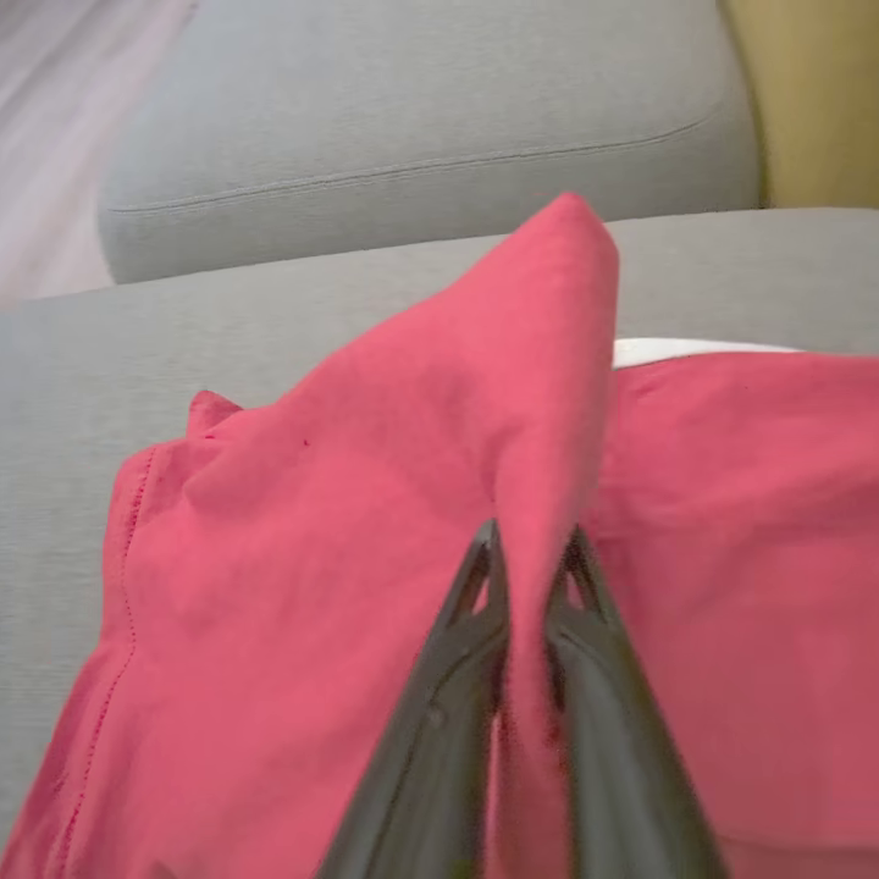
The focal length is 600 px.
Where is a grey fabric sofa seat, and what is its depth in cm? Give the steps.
Position in the image: (349, 126)
Opposite edges: (117, 146), (740, 72)
Span in the image = √((740 − 117)² + (146 − 72)²) = 627 px
Physical span ≈ 52.7 cm
Depth = focal length × physical span / span in the image = 600 × 52.7 / 627 = 50.4 cm
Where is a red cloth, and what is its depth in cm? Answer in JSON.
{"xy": [810, 498], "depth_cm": 17.5}
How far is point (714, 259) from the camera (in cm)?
32.2
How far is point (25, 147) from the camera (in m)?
1.376
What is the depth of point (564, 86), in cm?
45.2
